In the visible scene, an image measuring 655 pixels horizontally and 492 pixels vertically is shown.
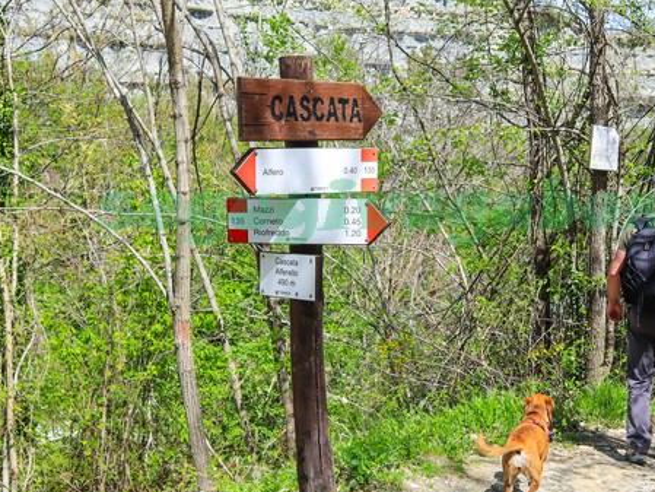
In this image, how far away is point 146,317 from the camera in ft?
31.7

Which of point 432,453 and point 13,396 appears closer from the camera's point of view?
point 432,453

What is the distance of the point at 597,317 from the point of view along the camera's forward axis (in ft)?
24.7

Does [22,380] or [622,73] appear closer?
[622,73]

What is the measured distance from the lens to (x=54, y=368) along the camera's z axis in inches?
419

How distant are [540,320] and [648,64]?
345 cm

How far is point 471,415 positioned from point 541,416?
4.03ft

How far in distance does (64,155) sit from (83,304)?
239cm

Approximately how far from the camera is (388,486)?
17.5ft

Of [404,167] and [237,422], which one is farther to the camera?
[237,422]

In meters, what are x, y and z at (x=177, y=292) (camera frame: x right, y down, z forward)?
(-1.23, 0.40, 7.66)

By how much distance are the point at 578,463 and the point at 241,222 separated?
3214mm

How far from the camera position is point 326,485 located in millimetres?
4271

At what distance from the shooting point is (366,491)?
5352 millimetres

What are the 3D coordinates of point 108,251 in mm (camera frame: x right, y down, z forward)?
(-2360, 74, 10187)

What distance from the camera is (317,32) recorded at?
10118 millimetres

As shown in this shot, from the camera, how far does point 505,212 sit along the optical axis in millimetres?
8319

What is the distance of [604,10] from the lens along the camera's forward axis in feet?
23.9

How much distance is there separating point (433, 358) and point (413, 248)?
138 centimetres

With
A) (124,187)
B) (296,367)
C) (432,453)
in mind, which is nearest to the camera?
(296,367)

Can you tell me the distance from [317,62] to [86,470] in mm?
5511

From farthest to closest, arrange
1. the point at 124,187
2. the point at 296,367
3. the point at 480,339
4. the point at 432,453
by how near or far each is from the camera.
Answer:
the point at 124,187 → the point at 480,339 → the point at 432,453 → the point at 296,367

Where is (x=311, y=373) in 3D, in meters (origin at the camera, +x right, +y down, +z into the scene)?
(-0.07, 0.61, 4.24)
